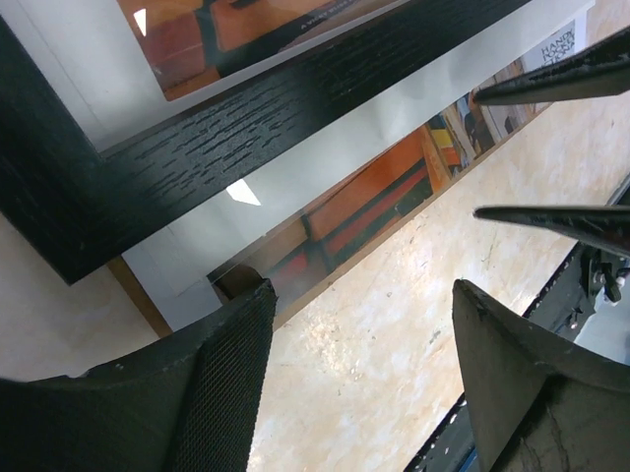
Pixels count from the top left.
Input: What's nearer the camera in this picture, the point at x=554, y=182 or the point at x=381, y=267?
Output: Going with the point at x=381, y=267.
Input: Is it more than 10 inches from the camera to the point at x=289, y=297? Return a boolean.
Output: False
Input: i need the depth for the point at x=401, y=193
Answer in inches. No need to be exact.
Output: The camera is 7 inches from the point at x=401, y=193.
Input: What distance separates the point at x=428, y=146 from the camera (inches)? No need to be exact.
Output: The depth is 8 inches.
